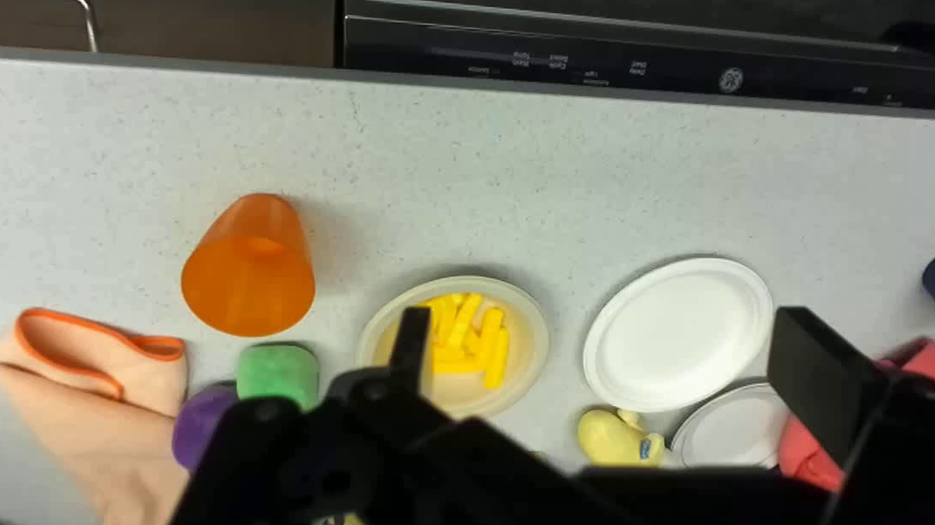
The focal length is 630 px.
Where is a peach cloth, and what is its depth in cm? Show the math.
Pixel: (97, 403)
Opposite edges: (51, 453), (188, 369)
Size in the image = √((188 − 51)² + (453 − 369)²) = 161 px
Physical size ≈ 11.8 cm
Distance from the camera = focal length × physical size / size in the image = 630 × 11.8 / 161 = 46.2 cm
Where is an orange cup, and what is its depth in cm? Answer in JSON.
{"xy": [250, 275], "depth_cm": 44.2}
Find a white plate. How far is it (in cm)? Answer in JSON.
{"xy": [679, 334], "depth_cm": 58.0}
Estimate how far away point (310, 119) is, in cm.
41.6
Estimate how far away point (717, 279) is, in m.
0.545
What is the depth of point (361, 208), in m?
0.457
